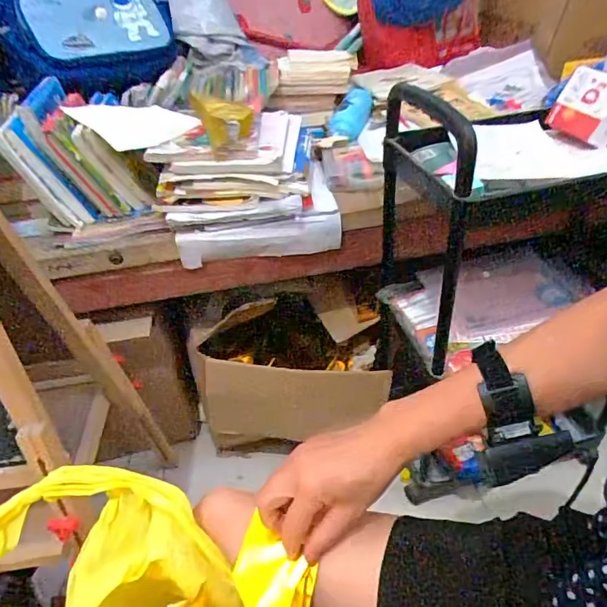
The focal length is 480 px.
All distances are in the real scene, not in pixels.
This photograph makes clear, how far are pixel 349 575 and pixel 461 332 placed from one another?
0.441m

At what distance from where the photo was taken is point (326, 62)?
3.446 ft

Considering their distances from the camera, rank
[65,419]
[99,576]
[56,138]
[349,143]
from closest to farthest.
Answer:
[99,576] → [56,138] → [65,419] → [349,143]

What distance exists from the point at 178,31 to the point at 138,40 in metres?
0.182

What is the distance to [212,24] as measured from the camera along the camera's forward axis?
3.651ft

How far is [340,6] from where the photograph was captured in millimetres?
1453

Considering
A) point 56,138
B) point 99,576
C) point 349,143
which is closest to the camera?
point 99,576

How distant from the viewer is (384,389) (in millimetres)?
840

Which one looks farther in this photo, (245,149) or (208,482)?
(208,482)

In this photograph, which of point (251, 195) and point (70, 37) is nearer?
point (251, 195)

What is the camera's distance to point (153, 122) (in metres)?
0.871

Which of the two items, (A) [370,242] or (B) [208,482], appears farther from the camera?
(B) [208,482]

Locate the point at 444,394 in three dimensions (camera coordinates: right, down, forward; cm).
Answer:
(11.7, 7.6, 39.9)

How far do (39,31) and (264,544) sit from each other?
903mm

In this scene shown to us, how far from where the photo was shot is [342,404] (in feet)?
2.834

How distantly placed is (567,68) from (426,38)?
41.9 centimetres

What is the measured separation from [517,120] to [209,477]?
0.837 metres

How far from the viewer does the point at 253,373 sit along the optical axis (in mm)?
852

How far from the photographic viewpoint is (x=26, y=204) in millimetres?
795

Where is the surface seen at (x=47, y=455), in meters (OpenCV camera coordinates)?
(-0.272, 0.162, 0.511)

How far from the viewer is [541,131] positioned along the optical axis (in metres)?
0.689

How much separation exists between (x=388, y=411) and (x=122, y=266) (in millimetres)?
515

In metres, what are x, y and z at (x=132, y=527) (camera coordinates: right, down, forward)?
(-0.148, 0.194, 0.416)
